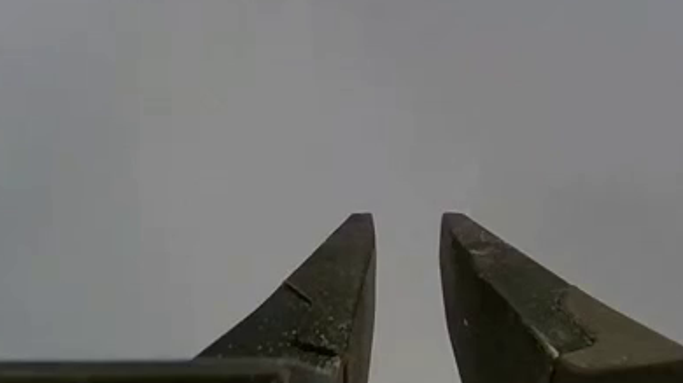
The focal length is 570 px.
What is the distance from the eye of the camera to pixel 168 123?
28.3cm

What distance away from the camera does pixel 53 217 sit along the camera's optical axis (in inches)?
12.80

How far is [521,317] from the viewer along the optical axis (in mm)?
66

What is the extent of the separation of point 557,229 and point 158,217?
18.9 cm

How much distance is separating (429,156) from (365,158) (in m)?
0.028

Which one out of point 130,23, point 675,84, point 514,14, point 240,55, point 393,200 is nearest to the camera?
point 675,84

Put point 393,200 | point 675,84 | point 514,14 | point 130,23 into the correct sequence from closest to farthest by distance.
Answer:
point 675,84
point 514,14
point 393,200
point 130,23

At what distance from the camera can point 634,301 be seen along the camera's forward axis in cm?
18.8

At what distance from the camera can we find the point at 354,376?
0.247 ft

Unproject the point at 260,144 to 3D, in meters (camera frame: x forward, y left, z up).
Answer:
(0.257, 0.036, 0.022)

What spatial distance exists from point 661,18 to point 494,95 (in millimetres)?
60

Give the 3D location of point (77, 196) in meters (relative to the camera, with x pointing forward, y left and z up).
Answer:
(0.315, 0.142, -0.002)

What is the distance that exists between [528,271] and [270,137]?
0.189m

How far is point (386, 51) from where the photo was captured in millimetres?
227

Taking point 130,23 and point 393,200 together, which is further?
point 130,23

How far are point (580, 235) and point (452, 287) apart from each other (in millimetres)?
121

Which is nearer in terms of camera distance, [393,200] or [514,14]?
[514,14]

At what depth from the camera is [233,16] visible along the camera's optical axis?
10.34 inches

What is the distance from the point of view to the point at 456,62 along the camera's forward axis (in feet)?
0.700

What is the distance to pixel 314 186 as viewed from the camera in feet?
0.803

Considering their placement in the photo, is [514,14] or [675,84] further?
[514,14]

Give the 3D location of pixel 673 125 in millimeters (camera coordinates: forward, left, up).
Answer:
(180, -109, 22)

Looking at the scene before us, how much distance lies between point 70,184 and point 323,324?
0.291 metres
